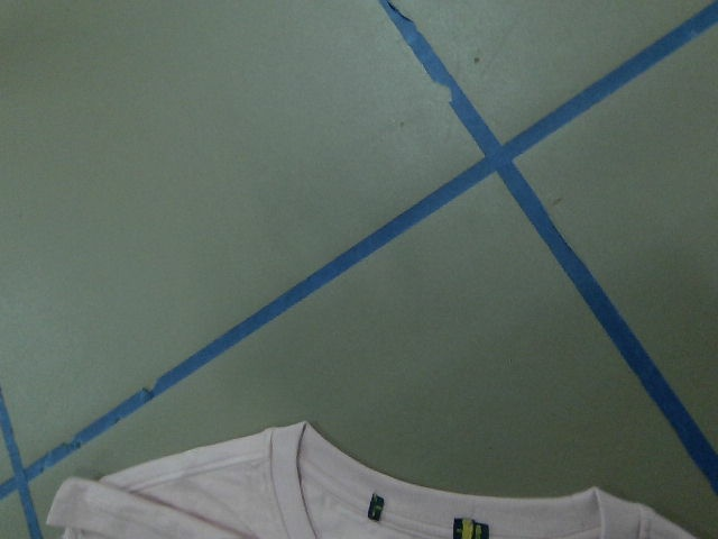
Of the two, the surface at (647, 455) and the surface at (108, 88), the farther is the surface at (108, 88).
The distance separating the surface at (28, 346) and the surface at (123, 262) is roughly 10.3 cm.
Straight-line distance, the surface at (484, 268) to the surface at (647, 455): 11.6 cm.
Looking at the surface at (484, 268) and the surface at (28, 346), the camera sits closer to the surface at (484, 268).
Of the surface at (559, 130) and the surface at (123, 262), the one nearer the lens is the surface at (559, 130).
